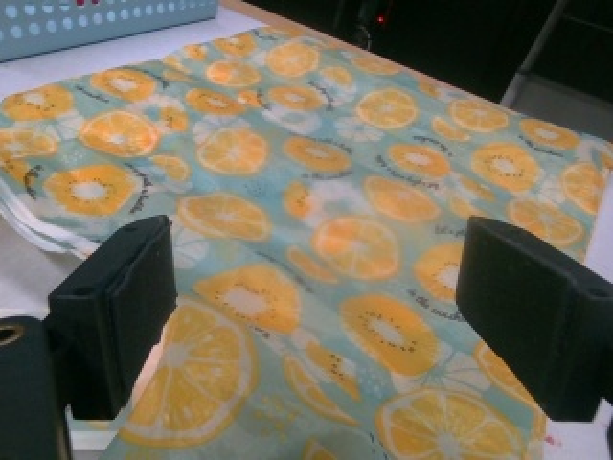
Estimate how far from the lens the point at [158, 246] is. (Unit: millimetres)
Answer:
about 88 mm
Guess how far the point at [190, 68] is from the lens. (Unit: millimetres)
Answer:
about 362 mm
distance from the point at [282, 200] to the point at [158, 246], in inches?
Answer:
about 6.5 in
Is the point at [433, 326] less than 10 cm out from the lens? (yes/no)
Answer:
no
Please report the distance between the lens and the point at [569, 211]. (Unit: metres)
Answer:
about 0.303 m
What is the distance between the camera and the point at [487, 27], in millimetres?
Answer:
about 1535 mm
